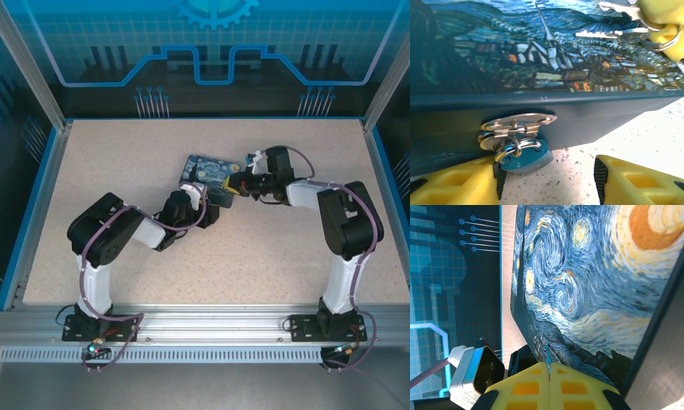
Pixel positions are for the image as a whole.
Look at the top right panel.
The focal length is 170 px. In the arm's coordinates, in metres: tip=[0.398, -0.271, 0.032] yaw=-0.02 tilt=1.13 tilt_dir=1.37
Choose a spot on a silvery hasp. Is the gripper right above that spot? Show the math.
Silvery hasp: pixel (517, 123)
Where the gripper would land: (539, 170)
Gap right in the picture ≈ -0.027 m
Gap up in the picture ≈ -0.002 m
Picture right, in the arm's axes = (cos(yaw), sin(yaw)) = (cos(-0.02), sin(-0.02)) = (1.000, -0.020)
Picture up, in the arm's axes = (-sin(yaw), cos(yaw)) = (0.020, 1.000)
Move = gap right × picture right + gap up × picture up = -0.027 × (1.000, -0.020) + (-0.002) × (0.020, 1.000) = (-0.027, -0.001) m
New position = tip + move = (0.398, -0.271) + (-0.027, -0.001) = (0.371, -0.272) m
Distance to move = √((-0.027)² + (-0.001)²) = 0.027 m
Lined up (within 0.02 m)? 0.027 ≥ 0.02, so no
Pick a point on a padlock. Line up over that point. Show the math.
Padlock: pixel (526, 156)
Where the gripper would land: (539, 170)
Gap right in the picture ≈ -0.017 m
Gap up in the picture ≈ -0.003 m
Picture right, in the arm's axes = (cos(yaw), sin(yaw)) = (cos(-0.02), sin(-0.02)) = (1.000, -0.020)
Picture up, in the arm's axes = (-sin(yaw), cos(yaw)) = (0.020, 1.000)
Move = gap right × picture right + gap up × picture up = -0.017 × (1.000, -0.020) + (-0.003) × (0.020, 1.000) = (-0.017, -0.003) m
New position = tip + move = (0.398, -0.271) + (-0.017, -0.003) = (0.381, -0.274) m
Distance to move = √((-0.017)² + (-0.003)²) = 0.017 m
Lined up before moving (within 0.02 m)? 0.017 < 0.02, so yes
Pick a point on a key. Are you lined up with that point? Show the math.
Key: pixel (609, 33)
Where the gripper would land: (539, 170)
Gap right in the picture ≈ 0.004 m
Gap up in the picture ≈ 0.040 m
Picture right, in the arm's axes = (cos(yaw), sin(yaw)) = (cos(-0.02), sin(-0.02)) = (1.000, -0.020)
Picture up, in the arm's axes = (-sin(yaw), cos(yaw)) = (0.020, 1.000)
Move = gap right × picture right + gap up × picture up = 0.004 × (1.000, -0.020) + 0.040 × (0.020, 1.000) = (0.005, 0.040) m
New position = tip + move = (0.398, -0.271) + (0.005, 0.040) = (0.403, -0.231) m
Distance to move = √(0.005² + 0.040²) = 0.040 m
Lined up (within 0.02 m)? 0.040 ≥ 0.02, so no
